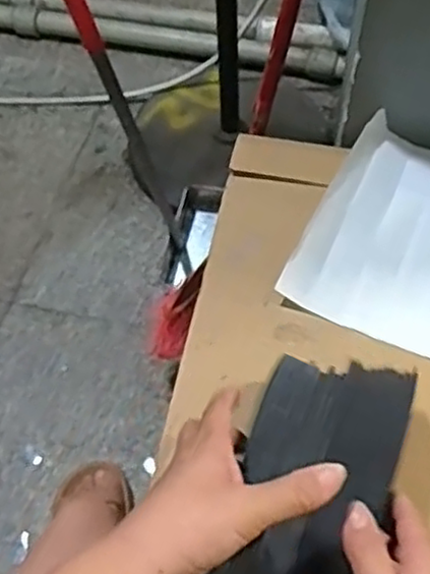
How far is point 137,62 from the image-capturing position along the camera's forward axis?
1.586 m

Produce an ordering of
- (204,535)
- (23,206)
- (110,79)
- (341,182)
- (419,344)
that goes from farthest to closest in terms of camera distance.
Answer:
(23,206)
(110,79)
(341,182)
(419,344)
(204,535)

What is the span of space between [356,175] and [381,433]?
10.61 inches

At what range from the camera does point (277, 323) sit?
1.933 feet

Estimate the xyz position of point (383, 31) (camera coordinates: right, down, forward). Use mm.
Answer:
(145, -220, 591)

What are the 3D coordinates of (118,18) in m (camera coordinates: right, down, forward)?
(-0.216, -0.599, 1.567)

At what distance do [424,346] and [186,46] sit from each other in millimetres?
1160

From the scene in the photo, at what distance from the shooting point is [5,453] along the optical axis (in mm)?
1133

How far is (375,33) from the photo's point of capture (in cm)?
59.6

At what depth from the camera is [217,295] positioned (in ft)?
1.945

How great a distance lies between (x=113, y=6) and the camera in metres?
1.640

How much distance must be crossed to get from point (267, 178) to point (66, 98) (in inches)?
40.28

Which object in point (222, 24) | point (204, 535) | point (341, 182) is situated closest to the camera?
point (204, 535)

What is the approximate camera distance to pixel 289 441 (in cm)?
45.6

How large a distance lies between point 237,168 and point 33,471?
0.664 m

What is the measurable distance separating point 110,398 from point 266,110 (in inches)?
21.97

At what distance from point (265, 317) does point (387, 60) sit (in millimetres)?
252

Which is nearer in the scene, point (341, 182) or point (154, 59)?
point (341, 182)

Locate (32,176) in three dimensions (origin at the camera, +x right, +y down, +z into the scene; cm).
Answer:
(-36.3, -22.1, 142.9)

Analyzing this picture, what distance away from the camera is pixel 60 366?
121.3 centimetres

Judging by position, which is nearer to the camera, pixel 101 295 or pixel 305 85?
pixel 101 295

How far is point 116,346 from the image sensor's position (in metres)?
1.233

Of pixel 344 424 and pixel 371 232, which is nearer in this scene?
pixel 344 424
